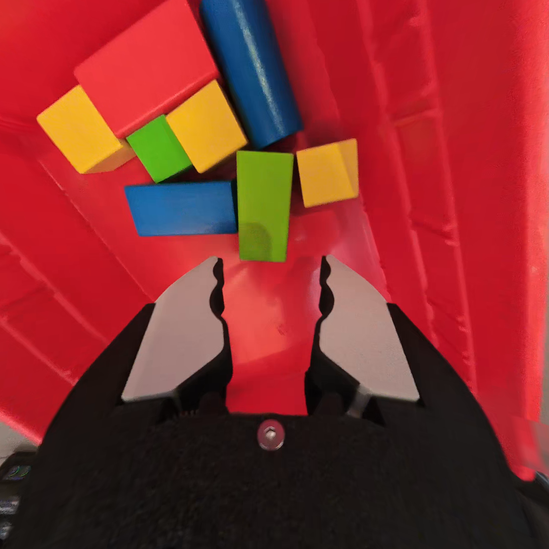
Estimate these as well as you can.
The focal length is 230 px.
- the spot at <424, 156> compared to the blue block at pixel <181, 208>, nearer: The spot at <424, 156>.
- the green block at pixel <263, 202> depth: 13 cm.
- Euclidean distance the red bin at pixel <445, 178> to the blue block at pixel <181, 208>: 12 cm.
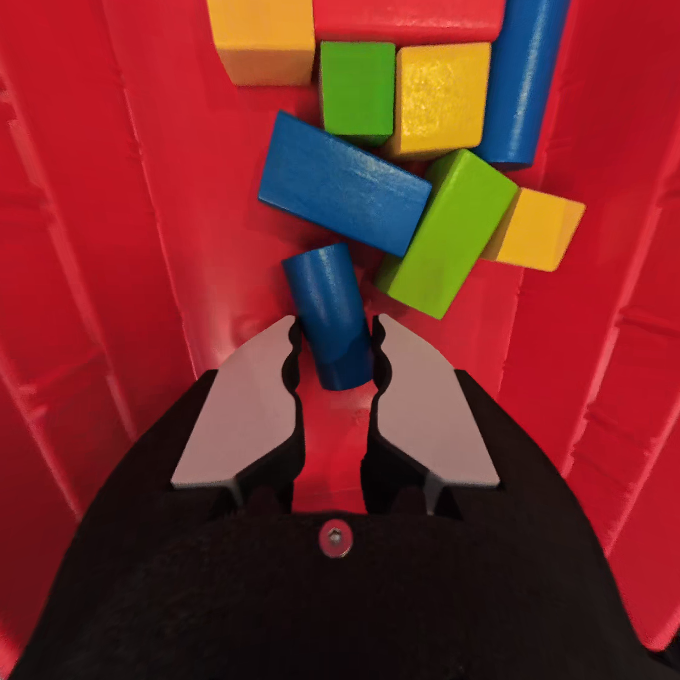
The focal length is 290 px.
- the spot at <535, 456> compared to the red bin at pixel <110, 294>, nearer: The spot at <535, 456>.
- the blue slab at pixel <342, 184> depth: 10 cm.
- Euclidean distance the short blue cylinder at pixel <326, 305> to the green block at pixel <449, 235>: 6 cm.
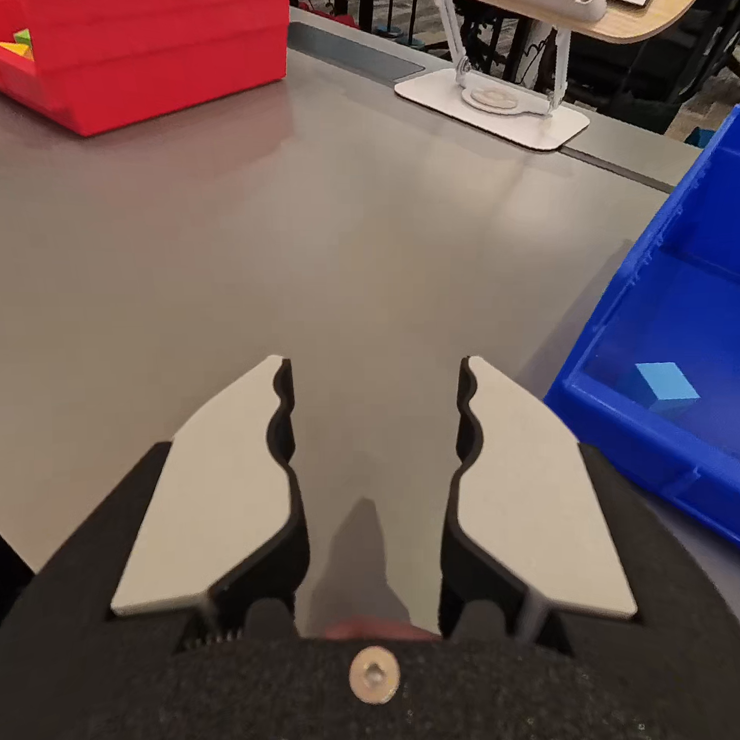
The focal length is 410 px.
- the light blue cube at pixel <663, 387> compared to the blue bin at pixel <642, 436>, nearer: The blue bin.
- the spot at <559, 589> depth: 6 cm.
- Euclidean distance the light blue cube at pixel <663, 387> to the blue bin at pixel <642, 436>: 7 cm.
